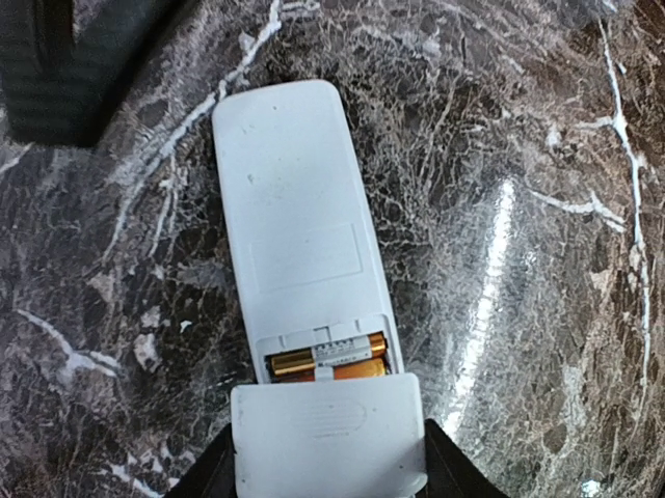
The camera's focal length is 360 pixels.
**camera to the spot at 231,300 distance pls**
Approximately 14.2 cm.

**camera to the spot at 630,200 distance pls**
Approximately 15.4 cm.

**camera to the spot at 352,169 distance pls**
Approximately 13.3 cm.

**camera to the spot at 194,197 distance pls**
Approximately 14.7 cm.

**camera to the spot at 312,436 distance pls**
Approximately 7.9 cm.

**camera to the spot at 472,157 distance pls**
Approximately 15.3 cm.

